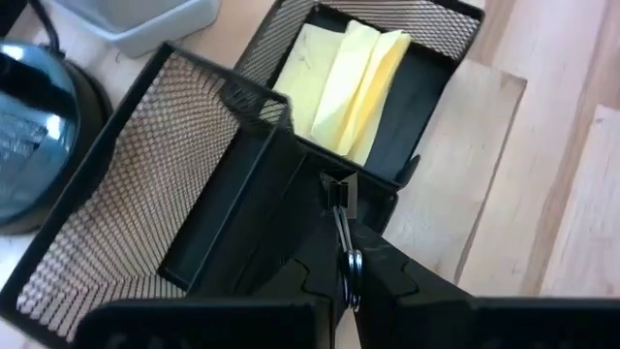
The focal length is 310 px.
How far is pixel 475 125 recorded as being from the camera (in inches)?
7.95

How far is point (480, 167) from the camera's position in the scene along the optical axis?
0.646 feet

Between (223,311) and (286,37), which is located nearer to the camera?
(223,311)

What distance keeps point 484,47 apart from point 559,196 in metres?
0.108

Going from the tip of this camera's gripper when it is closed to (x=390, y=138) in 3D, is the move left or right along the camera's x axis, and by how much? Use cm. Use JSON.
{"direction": "right", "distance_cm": 4.0}

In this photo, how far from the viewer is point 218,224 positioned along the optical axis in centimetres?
20.0

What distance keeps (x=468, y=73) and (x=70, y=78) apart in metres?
0.261

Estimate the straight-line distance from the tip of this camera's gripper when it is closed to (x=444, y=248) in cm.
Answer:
10.8

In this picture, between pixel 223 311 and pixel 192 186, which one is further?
pixel 192 186

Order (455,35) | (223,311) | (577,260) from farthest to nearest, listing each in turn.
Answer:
(455,35), (577,260), (223,311)

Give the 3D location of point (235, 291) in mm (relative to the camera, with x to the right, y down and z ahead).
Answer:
(-47, 69, 190)

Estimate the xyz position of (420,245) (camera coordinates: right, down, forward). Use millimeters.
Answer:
(66, 41, 191)

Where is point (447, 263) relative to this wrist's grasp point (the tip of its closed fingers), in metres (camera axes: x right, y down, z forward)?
(0.071, 0.032, 0.078)

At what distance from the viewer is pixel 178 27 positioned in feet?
0.708

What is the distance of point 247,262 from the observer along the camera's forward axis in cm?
19.0

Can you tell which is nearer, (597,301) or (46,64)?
(597,301)

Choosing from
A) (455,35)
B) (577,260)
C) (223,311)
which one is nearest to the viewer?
(223,311)

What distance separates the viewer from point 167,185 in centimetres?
21.2

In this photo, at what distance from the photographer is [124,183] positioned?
0.214 m

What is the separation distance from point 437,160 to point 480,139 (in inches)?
1.22

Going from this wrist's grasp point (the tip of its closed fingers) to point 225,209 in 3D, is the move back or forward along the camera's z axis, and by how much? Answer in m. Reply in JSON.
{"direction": "forward", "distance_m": 0.092}

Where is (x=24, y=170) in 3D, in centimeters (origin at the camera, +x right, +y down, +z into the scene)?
(-17.5, -0.5, 18.9)

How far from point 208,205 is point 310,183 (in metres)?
0.068

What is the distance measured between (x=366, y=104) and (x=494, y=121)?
0.093 metres

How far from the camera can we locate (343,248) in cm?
8.8

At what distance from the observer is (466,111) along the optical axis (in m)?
0.204

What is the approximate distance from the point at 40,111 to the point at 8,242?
0.307 ft
